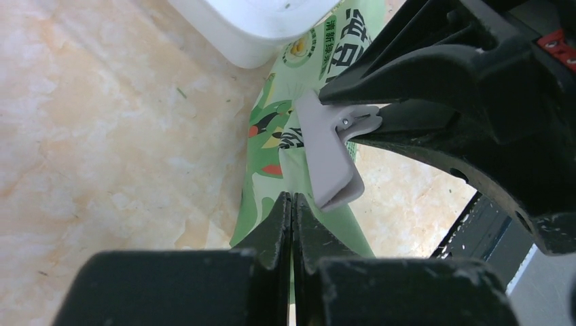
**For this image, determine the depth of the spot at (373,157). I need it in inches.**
14.8

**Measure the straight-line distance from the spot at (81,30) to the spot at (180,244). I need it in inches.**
9.4

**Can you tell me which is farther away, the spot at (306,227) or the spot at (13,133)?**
spot at (13,133)

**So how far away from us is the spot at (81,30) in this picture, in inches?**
11.5

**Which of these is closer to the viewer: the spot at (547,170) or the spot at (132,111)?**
spot at (547,170)

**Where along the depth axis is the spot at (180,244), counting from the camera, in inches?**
11.9

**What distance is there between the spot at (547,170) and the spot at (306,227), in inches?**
2.9

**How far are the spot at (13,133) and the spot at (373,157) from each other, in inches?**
14.9

